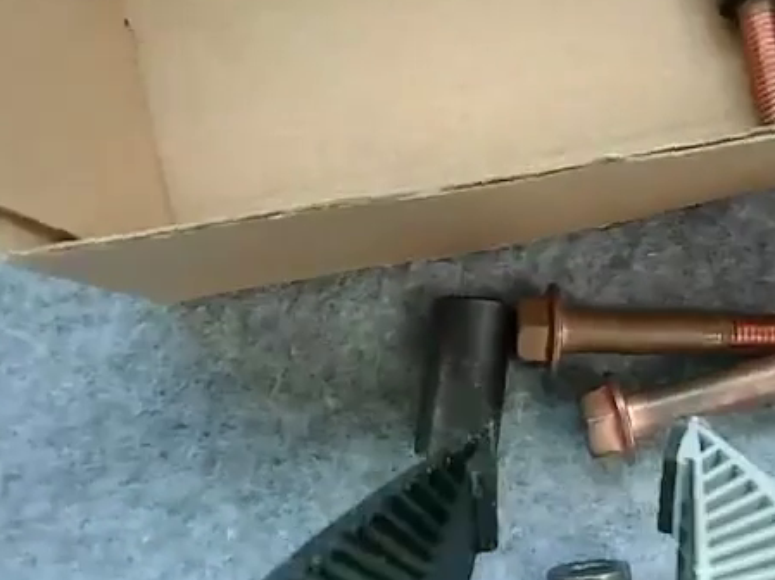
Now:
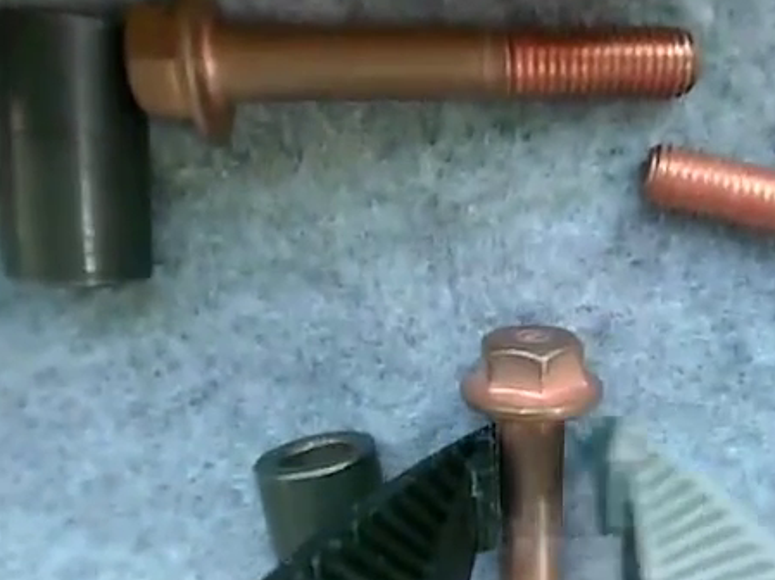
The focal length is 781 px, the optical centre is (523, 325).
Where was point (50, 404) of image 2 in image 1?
hidden
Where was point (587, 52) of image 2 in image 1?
out of view
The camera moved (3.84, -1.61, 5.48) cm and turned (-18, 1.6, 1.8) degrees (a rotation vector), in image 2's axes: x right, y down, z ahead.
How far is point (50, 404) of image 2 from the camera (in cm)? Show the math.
Same point in image 1: hidden, so can't triangulate
Depth ≈ 11.1 cm
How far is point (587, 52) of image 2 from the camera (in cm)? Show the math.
Same point in image 1: out of view, so can't triangulate
Depth ≈ 9.5 cm
